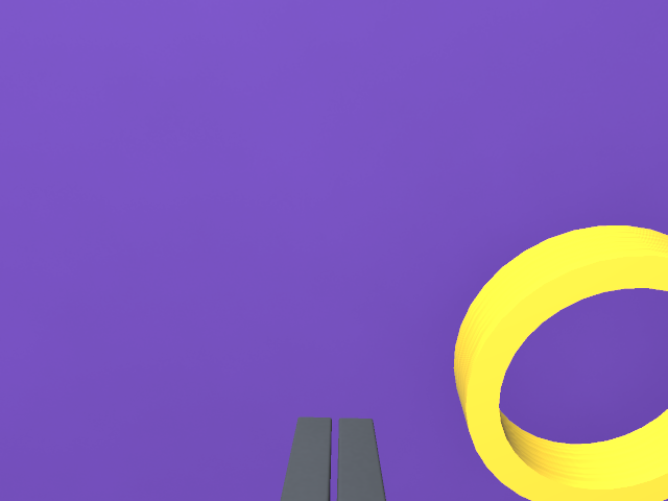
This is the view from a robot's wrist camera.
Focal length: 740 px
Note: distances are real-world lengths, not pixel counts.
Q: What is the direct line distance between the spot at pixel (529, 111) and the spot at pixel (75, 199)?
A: 14.2 cm
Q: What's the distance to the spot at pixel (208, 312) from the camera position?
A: 24.9 cm
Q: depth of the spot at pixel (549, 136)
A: 22.6 cm
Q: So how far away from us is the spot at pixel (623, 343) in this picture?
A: 25.6 cm
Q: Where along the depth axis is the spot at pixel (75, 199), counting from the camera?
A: 23.2 cm
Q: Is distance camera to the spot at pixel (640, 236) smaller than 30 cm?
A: yes
